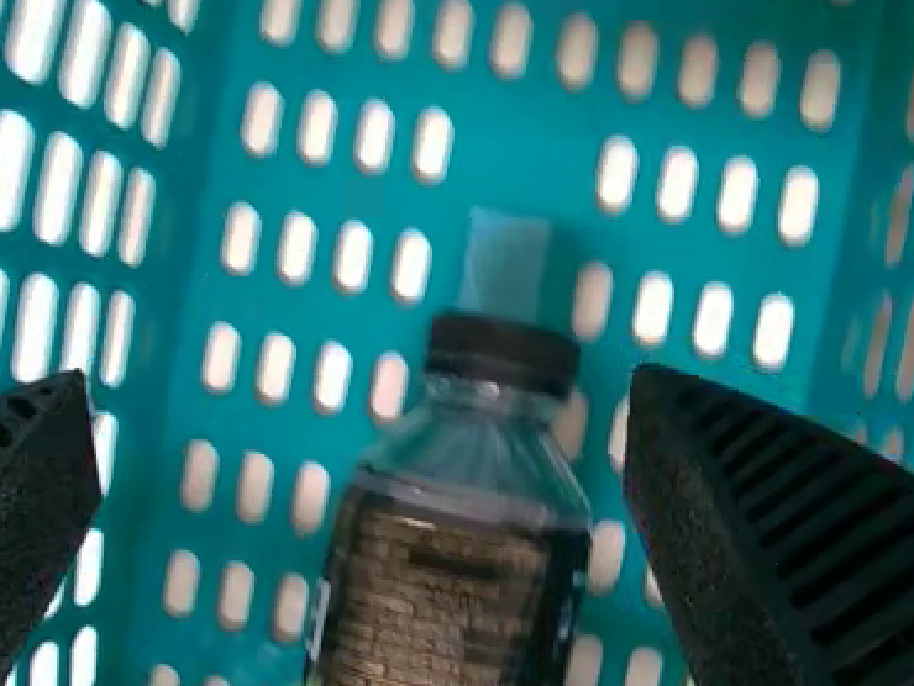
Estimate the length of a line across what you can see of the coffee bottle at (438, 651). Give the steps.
True size ≈ 6.4 cm
Edges: (311, 625), (562, 678)
Apparent size = sqrt((562 - 311)^2 + (678 - 625)^2) = 257 px
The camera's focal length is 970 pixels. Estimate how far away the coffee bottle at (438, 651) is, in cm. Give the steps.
Distance = focal length * true size / apparent size = 970 * 6.4 / 257 = 24.2 cm
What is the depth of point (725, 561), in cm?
9.8
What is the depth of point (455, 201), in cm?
29.2
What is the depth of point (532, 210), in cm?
28.9
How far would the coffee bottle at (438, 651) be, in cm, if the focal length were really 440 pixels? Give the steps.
Distance = focal length * true size / apparent size = 440 * 6.4 / 257 = 11.0 cm
